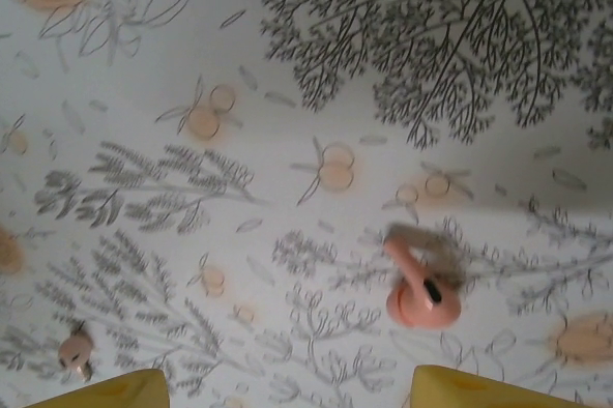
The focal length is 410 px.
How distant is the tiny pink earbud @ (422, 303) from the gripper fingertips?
5.1 centimetres.

